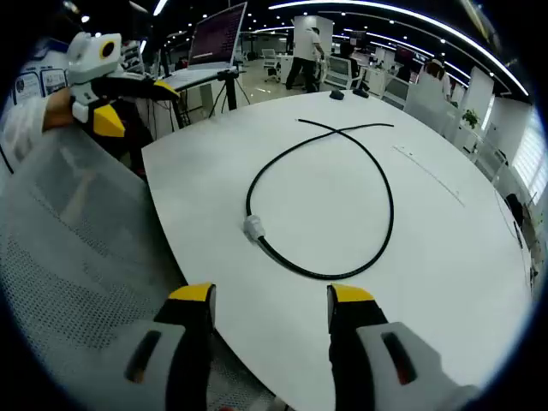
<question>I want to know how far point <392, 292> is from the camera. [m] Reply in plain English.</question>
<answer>Around 0.165 meters.</answer>
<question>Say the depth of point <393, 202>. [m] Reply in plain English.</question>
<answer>That's 0.243 meters.</answer>
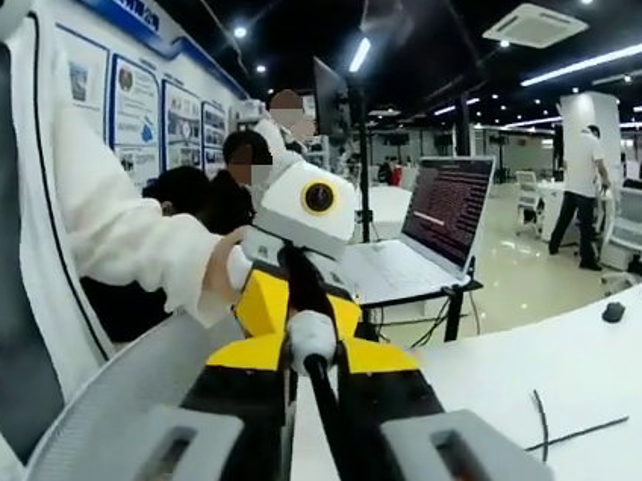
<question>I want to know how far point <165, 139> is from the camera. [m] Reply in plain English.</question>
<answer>Around 2.471 meters.</answer>
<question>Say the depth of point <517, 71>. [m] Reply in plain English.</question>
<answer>That's 3.933 meters.</answer>
